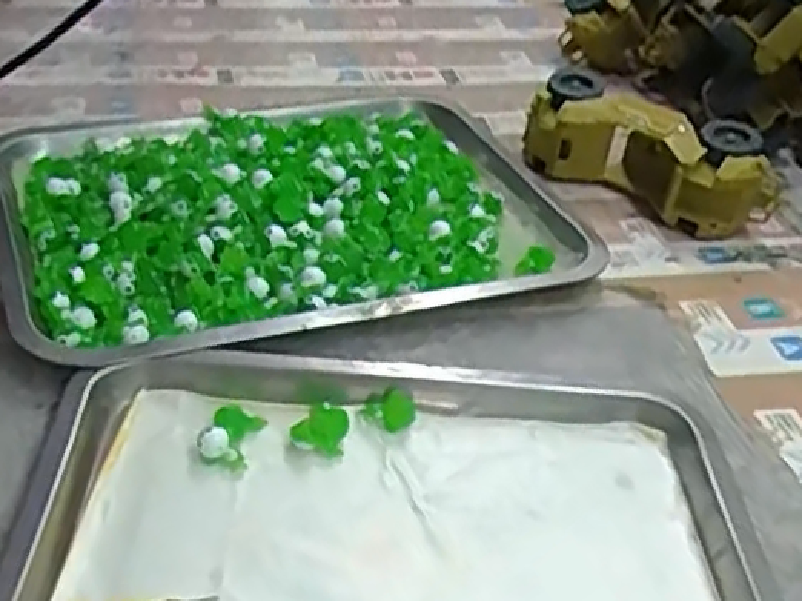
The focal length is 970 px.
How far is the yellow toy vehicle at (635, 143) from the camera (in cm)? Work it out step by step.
Opposite edges: (528, 108), (773, 208)
Actual span ≈ 18.1 cm
Apparent span = √((773 - 528)² + (208 - 108)²) = 265 px
Distance from the camera = focal length · actual span / apparent span = 970 · 18.1 / 265 = 66.3 cm
